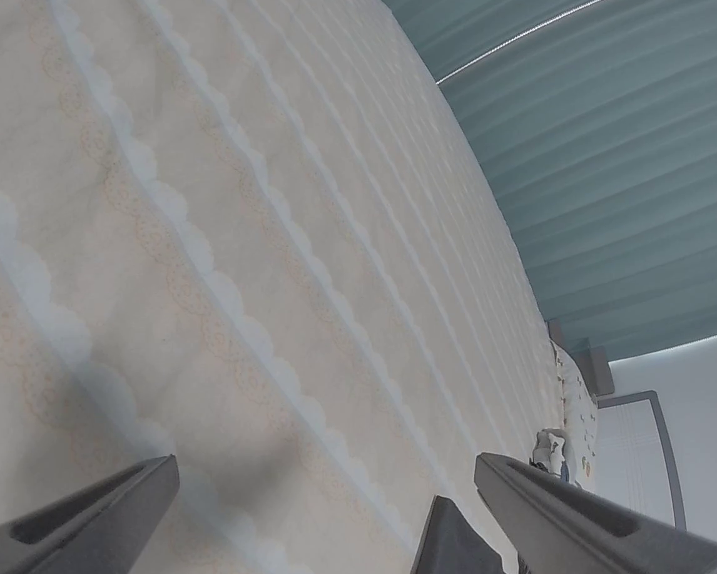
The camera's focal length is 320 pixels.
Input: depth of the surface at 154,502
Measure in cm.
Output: 7.4 centimetres, roughly.
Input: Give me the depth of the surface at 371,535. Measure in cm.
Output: Estimated at 19.0 centimetres.
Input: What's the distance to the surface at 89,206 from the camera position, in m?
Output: Estimated at 0.113 metres.
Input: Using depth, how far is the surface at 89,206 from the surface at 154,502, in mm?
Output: ~124 millimetres
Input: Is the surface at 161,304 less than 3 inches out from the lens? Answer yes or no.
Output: no
